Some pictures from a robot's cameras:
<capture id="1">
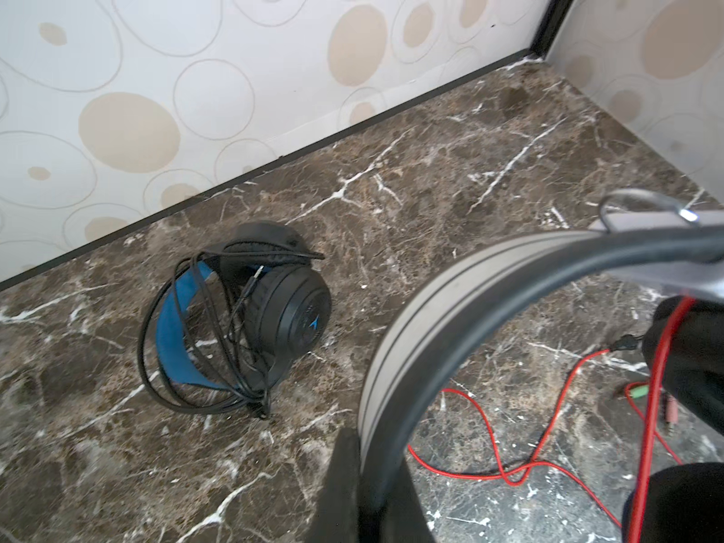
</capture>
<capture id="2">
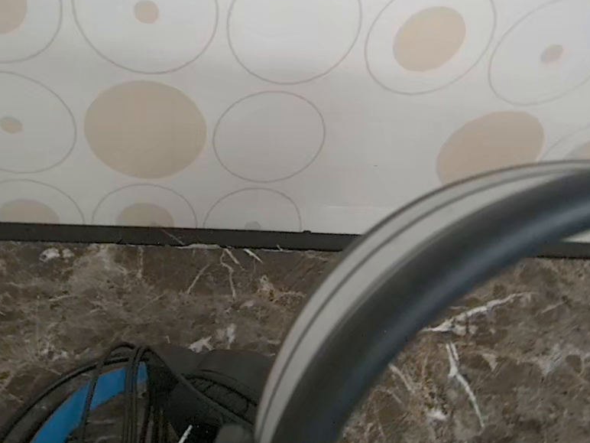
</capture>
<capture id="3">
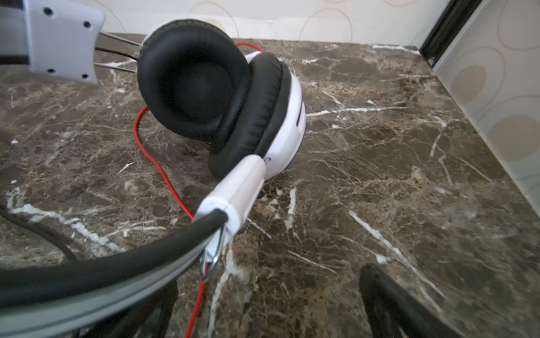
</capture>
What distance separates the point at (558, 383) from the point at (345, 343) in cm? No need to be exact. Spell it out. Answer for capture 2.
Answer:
fifty centimetres
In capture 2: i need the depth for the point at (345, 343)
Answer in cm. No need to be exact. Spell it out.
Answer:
seven centimetres
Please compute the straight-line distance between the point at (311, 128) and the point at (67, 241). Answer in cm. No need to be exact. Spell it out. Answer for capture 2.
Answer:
twenty-five centimetres
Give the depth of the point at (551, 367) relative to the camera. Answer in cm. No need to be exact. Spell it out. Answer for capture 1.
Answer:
thirty-six centimetres
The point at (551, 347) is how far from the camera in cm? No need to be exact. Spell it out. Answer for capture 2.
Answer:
fifty-two centimetres
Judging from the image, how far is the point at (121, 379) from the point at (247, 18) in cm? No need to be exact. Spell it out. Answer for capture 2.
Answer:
twenty-six centimetres
